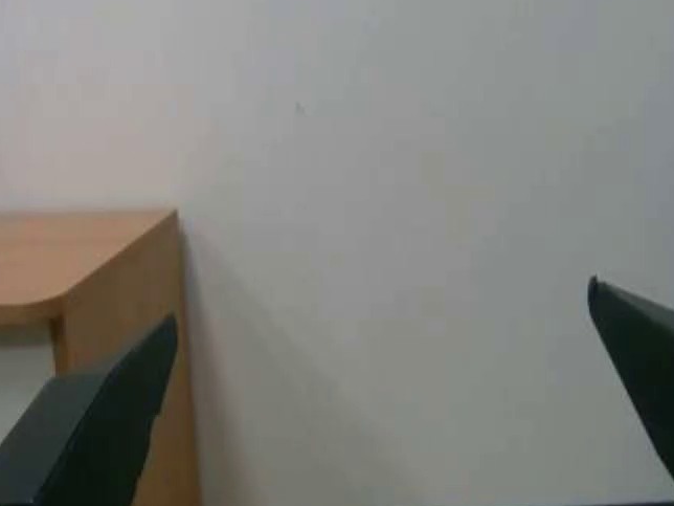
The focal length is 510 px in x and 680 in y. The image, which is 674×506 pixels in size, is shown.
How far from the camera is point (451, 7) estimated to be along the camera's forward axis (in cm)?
70.1

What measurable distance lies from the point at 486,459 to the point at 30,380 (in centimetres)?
65.3

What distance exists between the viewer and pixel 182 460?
735mm

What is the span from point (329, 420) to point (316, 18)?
1.478 feet

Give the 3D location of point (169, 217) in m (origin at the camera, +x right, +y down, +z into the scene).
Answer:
(-0.228, -0.037, 0.699)

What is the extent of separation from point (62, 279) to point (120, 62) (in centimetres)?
33.6

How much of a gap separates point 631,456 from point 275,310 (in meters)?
0.60

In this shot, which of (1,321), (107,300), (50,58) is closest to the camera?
(1,321)

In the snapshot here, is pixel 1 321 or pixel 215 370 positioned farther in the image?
pixel 215 370

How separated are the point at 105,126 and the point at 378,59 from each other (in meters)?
0.39

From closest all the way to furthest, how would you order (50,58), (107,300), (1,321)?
(1,321)
(107,300)
(50,58)

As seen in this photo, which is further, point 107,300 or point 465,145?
point 465,145

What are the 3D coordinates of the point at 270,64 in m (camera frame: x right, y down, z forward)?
(-0.092, -0.197, 0.711)

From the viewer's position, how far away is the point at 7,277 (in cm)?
46.5

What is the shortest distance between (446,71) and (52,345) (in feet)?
1.79

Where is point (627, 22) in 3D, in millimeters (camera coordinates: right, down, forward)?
(407, -242, 704)

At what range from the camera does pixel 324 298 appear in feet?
2.52

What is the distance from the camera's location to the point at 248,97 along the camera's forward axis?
2.358ft

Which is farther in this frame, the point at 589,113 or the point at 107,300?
the point at 589,113

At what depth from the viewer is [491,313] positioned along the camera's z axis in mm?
775

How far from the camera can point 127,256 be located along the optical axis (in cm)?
55.5

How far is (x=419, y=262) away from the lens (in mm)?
760

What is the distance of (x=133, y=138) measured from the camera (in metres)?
0.73
